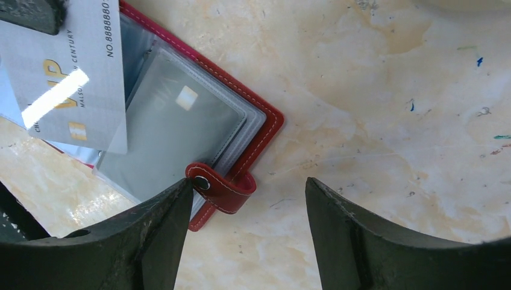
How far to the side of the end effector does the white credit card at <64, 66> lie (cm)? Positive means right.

-8.4

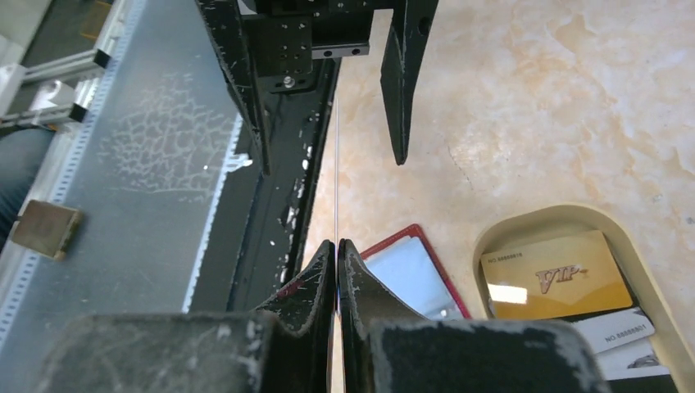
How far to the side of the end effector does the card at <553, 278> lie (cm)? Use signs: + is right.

15.2

